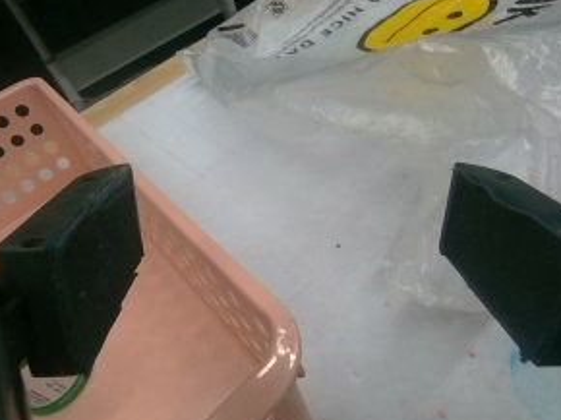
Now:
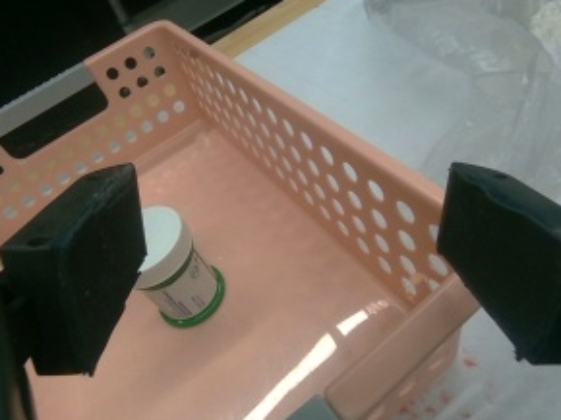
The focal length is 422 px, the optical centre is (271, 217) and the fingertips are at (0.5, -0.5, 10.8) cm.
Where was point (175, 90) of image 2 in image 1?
[56, 147]
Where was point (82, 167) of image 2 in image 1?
out of view
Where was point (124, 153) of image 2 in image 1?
[2, 216]
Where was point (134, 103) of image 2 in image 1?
[10, 162]
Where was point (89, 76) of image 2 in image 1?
out of view
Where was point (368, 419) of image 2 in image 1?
out of view
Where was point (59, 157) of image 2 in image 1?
out of view
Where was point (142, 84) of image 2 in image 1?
[17, 142]
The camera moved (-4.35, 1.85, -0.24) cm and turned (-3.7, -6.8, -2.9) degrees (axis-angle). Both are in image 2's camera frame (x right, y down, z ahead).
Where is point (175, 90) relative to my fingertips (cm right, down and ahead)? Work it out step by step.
Same point in image 1: (56, 147)
Lens distortion: small
Without the rotation = (56, 147) rotated by (3.7, 6.8, 2.9) degrees = (118, 114)
Parallax in x = 118 - 175 = -57 px
Pixels from centre = 118 - 271 = -153 px
Depth = (focal length × move right - pixels from centre × move ahead) / parallax = (422 × (-4.35) - (-153) × (-0.24)) / (-57) = (-1835.7 - 36.72) / (-57) = -1872.42 / (-57) = 32.8 cm
Right of the camera = (x - centre x) × depth / focal length = (175 - 271) × 32.8 / 422 = -7.5 cm
Down from the camera = (y - centre y) × depth / focal length = (90 - 217) × 32.8 / 422 = -9.9 cm
Offset = (right, down, depth) - fingertips = (-7.5, -9.9, 32.8) - (0.5, -0.5, 10.8) = (-8.0, -9.4, 22.0) cm
Is that point where the fingertips would close? no
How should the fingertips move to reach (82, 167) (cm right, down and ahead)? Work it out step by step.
Same point in image 1: out of view, so can't triangulate
Estimated depth ≈ 32.2 cm
Right of the camera = (x - centre x) × depth / focal length = (82 - 271) × 32.2 / 422 = -14.4 cm
Down from the camera = (y - centre y) × depth / focal length = (167 - 217) × 32.2 / 422 = -3.8 cm
Offset = (right, down, depth) - fingertips = (-14.4, -3.8, 32.2) - (0.5, -0.5, 10.8) = (-14.9, -3.3, 21.4) cm
Is that point where the fingertips would close? no
